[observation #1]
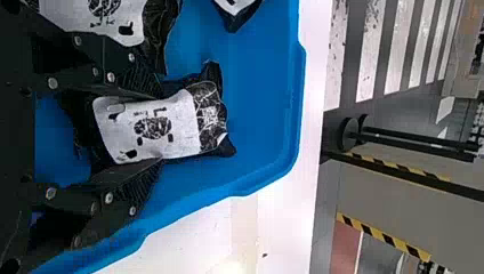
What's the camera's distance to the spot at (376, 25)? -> 7.4 feet
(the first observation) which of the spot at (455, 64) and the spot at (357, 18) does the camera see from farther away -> the spot at (455, 64)
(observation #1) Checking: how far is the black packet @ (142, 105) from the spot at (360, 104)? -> 8.3 feet
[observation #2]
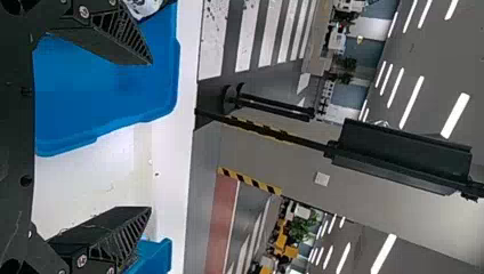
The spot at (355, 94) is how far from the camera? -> 41.7 feet
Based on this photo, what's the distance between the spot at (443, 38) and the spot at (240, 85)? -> 15.5 feet
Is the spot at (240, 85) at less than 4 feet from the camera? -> no
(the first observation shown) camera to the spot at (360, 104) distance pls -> 7.8 feet
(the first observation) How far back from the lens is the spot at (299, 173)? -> 1.3 feet
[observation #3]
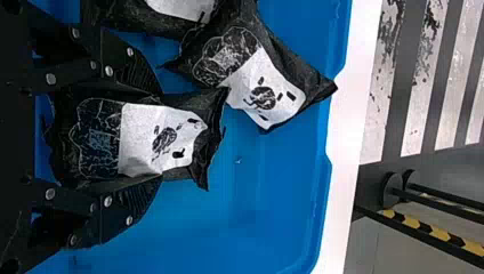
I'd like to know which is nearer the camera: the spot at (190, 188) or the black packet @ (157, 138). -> the black packet @ (157, 138)
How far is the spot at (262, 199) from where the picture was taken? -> 0.9 feet
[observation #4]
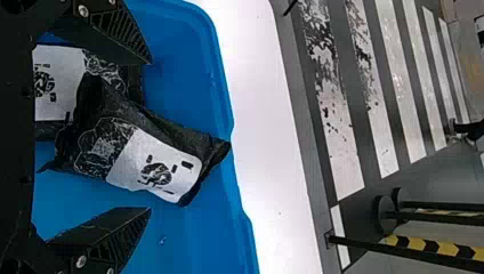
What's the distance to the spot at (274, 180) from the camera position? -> 1.2 feet
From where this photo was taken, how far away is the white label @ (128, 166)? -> 0.6 feet
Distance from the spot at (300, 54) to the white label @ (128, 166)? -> 5.6 feet
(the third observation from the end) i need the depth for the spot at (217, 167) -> 9.6 feet
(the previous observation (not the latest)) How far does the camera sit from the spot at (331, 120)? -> 1.1 feet
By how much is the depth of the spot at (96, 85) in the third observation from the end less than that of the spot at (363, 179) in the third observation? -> 5.0 feet
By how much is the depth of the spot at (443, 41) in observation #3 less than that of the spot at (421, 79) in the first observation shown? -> 5.2 feet
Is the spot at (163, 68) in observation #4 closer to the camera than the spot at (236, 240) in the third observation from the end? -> yes
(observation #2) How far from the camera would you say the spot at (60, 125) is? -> 0.9 feet
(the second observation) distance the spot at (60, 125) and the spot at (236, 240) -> 17.0 feet
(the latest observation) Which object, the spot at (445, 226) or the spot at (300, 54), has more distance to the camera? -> the spot at (445, 226)
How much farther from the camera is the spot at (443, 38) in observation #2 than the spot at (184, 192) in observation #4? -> 15.3 feet
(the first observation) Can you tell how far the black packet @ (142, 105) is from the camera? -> 0.6 feet
